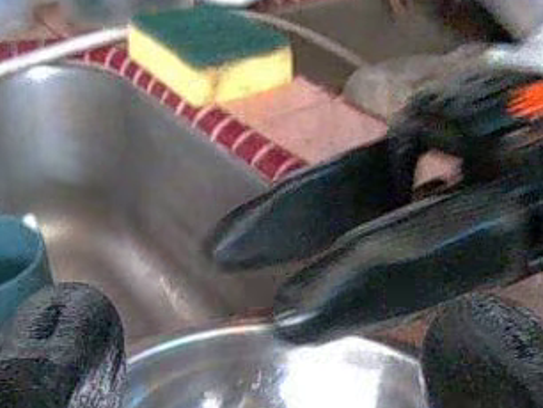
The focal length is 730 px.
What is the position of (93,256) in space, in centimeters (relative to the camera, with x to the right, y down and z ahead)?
(-13.6, 4.0, 53.6)

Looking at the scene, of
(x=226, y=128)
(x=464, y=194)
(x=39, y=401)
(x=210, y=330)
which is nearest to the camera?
(x=39, y=401)

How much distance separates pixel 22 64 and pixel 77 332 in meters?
0.439

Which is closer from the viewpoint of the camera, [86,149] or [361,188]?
[361,188]

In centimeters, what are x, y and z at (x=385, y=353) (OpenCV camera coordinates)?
(3.5, 4.6, 21.6)

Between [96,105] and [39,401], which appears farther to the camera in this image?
[96,105]

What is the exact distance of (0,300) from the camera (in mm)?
384

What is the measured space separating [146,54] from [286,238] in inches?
10.37

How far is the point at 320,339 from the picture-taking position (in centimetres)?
18.6

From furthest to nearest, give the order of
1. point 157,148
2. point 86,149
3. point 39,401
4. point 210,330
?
point 86,149 > point 157,148 > point 210,330 > point 39,401

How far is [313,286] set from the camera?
182 mm

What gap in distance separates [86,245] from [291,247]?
33.5cm

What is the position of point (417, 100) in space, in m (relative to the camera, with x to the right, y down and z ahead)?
(0.046, -0.032, 0.233)

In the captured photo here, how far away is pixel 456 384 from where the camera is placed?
0.096 metres

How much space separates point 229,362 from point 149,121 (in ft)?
0.907

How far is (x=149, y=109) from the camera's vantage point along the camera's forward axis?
46.5cm

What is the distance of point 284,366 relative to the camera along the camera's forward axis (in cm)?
22.2

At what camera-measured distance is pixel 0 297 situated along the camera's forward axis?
1.257 feet

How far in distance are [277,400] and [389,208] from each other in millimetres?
76

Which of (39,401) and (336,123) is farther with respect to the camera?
(336,123)

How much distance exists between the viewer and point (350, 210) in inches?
9.63

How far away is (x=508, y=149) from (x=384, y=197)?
0.060 metres

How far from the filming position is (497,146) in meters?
0.196
